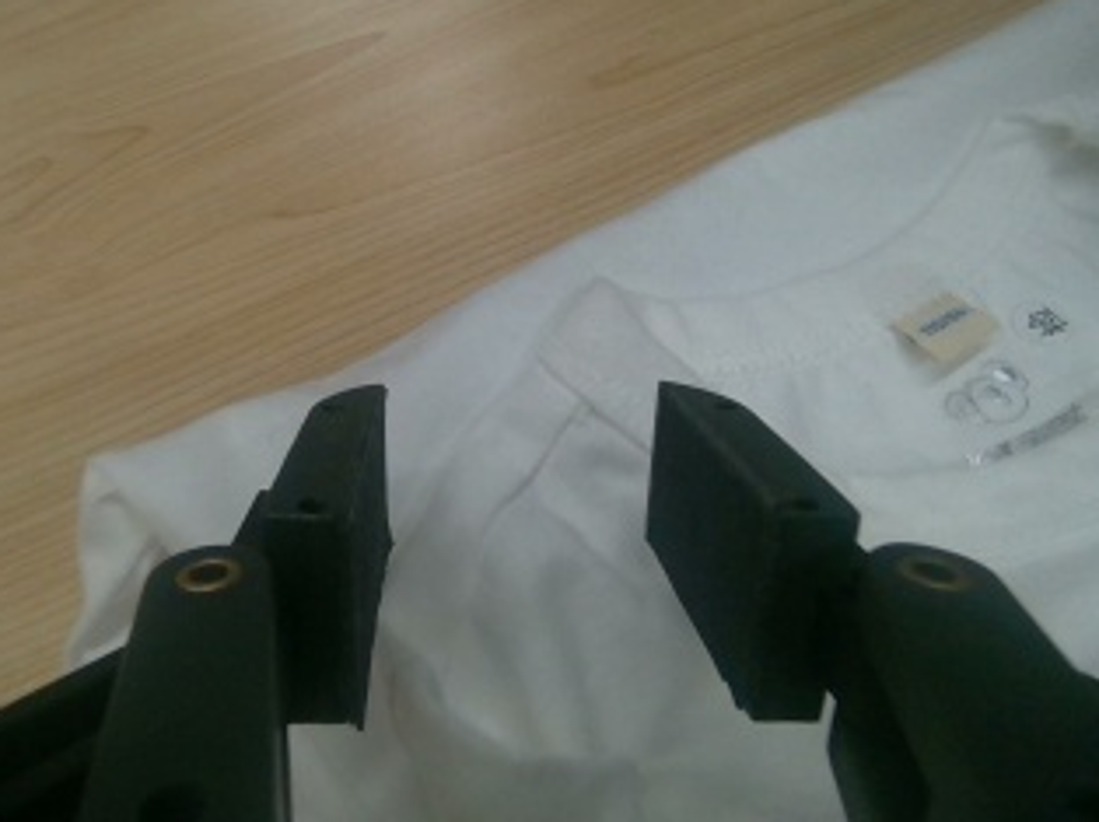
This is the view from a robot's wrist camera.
Question: The small label at pixel x=950, y=327 width? (in millimeters) Digits only.
Answer: 13

Question: How far back from the lens is the cloth? (in millimeters) Digits only.
Answer: 114

